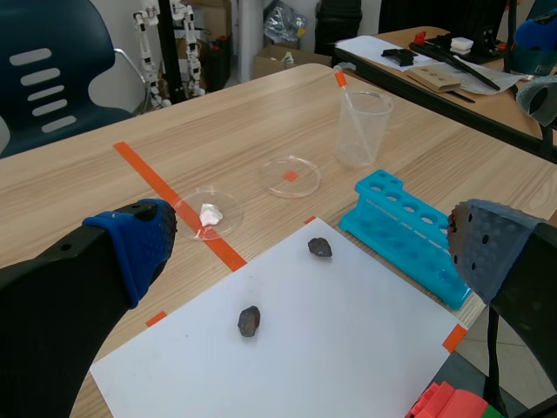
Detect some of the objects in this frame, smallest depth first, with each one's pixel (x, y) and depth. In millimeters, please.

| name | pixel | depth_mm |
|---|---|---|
| dark gray rock | [248, 323] | 320 |
| white paper sheet | [312, 326] | 339 |
| dark gray rock | [319, 246] | 395 |
| blue test tube rack | [407, 232] | 409 |
| white crumpled piece | [209, 215] | 424 |
| clear petri dish | [230, 206] | 457 |
| clear plastic cup | [365, 116] | 472 |
| plastic stirring stick | [339, 77] | 491 |
| clear petri dish | [290, 177] | 510 |
| cardboard box | [438, 81] | 805 |
| white paper sheet | [505, 81] | 850 |
| white paper sheet | [368, 47] | 962 |
| dark blue chair | [51, 51] | 968 |
| cardboard box | [266, 62] | 2242 |
| cardboard box | [217, 21] | 2346 |

